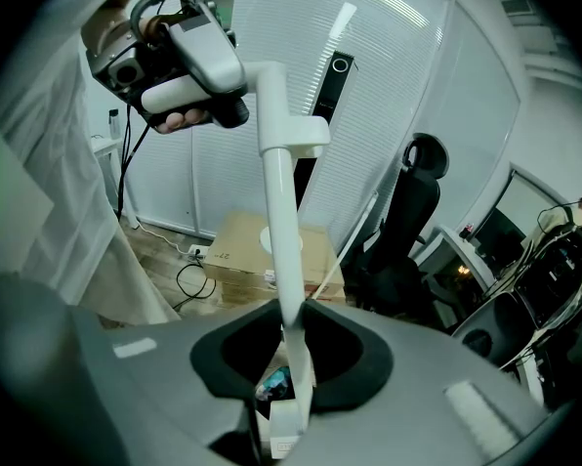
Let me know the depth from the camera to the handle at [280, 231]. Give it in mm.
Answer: That's 96 mm.
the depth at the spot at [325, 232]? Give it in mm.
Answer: 1039 mm.
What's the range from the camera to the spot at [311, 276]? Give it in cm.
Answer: 71.0 cm from the camera.
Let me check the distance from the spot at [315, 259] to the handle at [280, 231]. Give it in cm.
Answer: Approximately 74.0 cm.
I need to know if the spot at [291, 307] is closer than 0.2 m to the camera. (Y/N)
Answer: Y.
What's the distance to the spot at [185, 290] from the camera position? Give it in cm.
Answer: It's roughly 80.5 cm from the lens.
